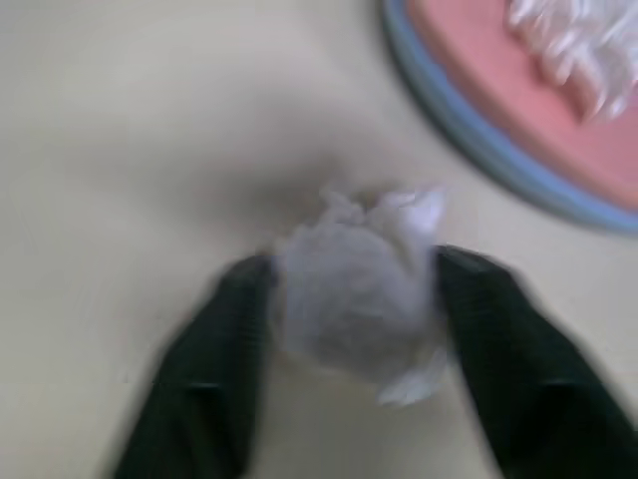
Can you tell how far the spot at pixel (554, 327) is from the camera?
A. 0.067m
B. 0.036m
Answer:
A
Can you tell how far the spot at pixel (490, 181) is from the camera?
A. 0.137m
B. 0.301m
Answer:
A
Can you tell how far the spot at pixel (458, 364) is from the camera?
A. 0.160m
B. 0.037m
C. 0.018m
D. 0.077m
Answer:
D
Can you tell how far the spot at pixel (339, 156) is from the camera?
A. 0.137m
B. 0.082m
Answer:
A
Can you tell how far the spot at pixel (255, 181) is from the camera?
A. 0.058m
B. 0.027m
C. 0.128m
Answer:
C
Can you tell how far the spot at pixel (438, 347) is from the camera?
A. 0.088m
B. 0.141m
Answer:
A
